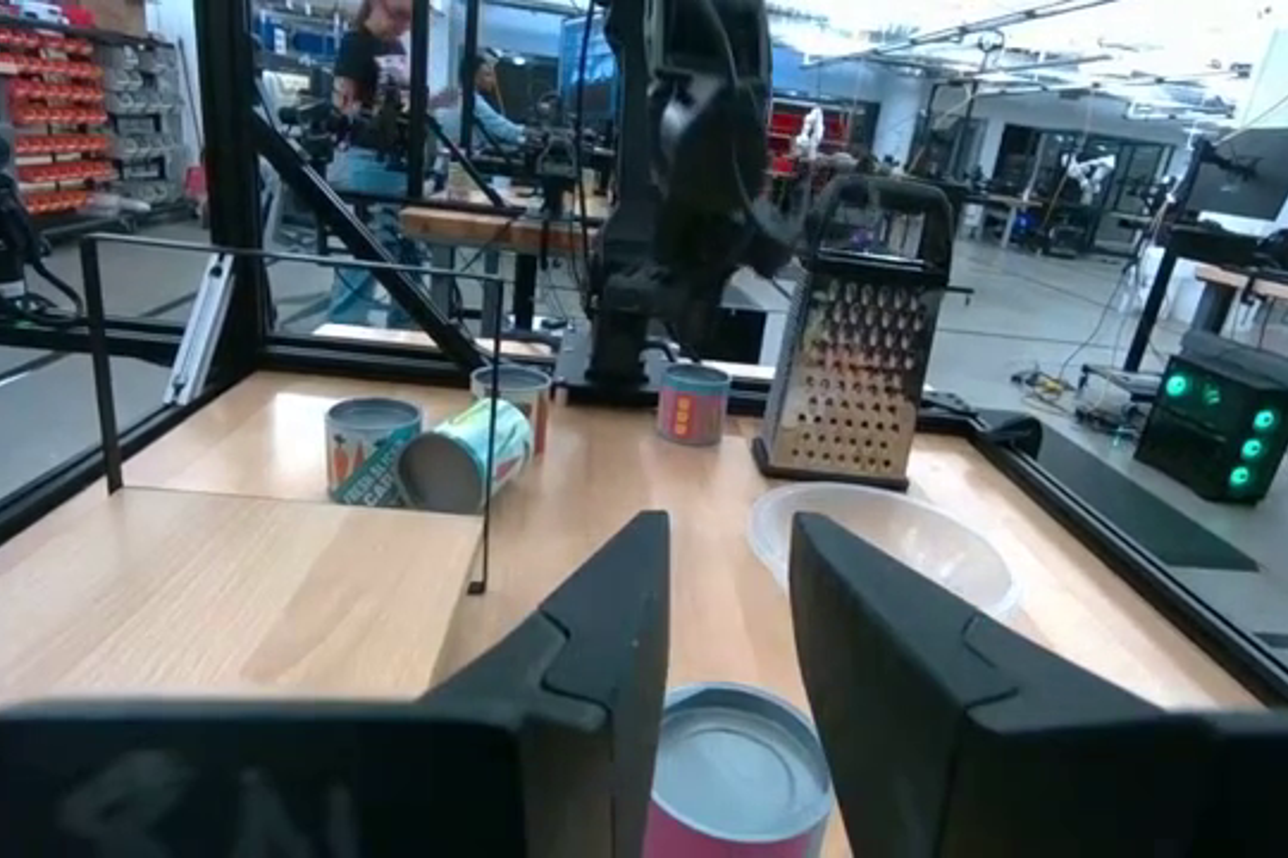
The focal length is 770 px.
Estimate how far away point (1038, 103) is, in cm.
430.5
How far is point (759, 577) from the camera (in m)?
0.496
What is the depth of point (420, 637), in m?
0.325
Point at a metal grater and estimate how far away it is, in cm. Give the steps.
Location: (850, 334)
Endpoints: (788, 317), (931, 347)
Span in the image = √((931 - 788)² + (347 - 317)²) = 146 px
True span ≈ 11.9 cm
Depth = focal length × true span / span in the image = 770 × 11.9 / 146 = 62.8 cm
